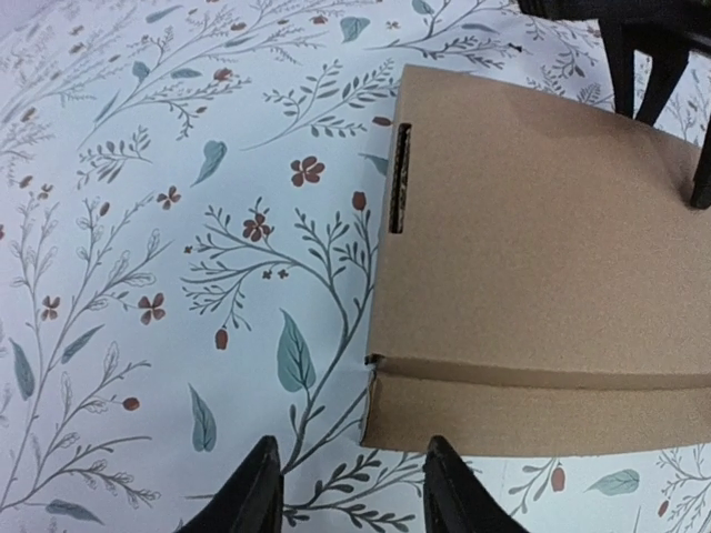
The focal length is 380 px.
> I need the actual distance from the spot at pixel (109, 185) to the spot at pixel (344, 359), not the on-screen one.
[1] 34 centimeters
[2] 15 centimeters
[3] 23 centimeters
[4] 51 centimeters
[2]
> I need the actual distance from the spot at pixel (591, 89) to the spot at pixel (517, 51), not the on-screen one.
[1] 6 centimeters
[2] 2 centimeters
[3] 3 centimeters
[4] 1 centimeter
[1]
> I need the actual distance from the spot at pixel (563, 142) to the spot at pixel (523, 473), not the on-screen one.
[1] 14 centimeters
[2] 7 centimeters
[1]
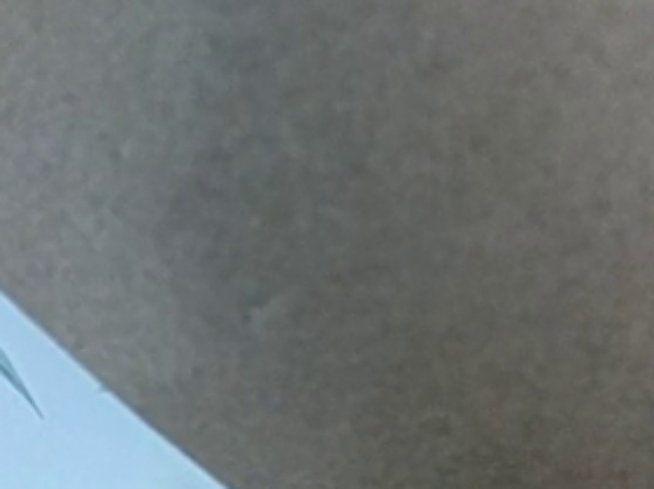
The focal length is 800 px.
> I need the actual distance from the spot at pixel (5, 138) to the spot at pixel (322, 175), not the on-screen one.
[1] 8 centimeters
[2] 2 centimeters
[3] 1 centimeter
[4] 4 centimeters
[2]
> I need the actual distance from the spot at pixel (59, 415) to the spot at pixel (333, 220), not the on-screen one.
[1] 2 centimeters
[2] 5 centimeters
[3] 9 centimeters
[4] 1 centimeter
[3]
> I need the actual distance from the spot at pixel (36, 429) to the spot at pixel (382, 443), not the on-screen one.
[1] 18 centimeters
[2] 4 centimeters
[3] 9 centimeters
[3]
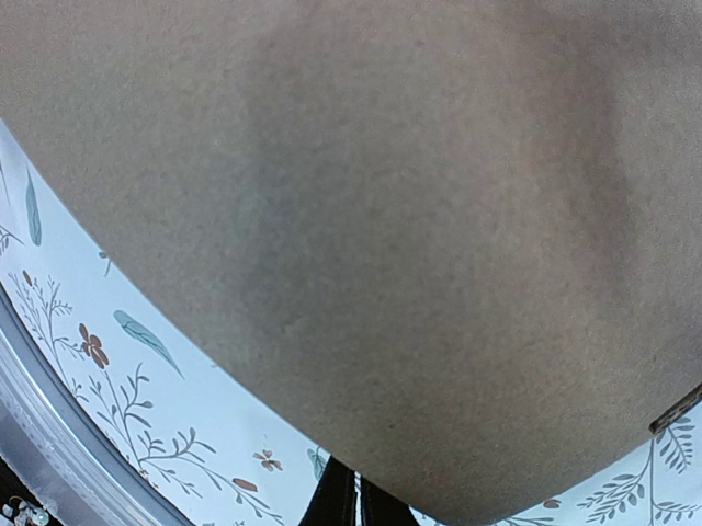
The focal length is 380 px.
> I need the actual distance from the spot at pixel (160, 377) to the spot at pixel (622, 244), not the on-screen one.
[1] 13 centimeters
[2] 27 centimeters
[1]
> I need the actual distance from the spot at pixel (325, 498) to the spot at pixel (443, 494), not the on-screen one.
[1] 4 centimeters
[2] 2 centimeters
[2]
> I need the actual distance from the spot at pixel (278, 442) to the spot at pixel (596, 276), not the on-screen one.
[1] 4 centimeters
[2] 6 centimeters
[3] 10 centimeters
[3]
